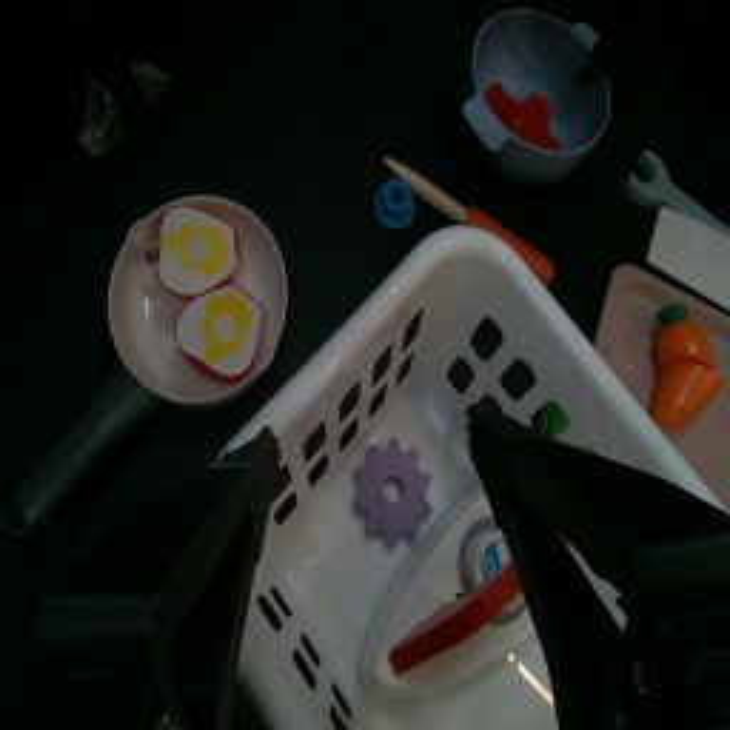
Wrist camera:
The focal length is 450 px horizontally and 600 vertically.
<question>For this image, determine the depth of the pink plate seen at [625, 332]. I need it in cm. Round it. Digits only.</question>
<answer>36</answer>
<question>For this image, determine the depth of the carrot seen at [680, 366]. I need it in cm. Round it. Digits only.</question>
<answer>34</answer>
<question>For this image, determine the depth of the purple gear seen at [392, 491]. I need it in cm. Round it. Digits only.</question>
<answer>29</answer>
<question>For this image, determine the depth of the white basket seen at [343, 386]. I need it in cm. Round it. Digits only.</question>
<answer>22</answer>
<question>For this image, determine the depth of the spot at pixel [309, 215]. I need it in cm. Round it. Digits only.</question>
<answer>35</answer>
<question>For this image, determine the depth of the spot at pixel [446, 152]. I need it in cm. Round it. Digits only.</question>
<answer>39</answer>
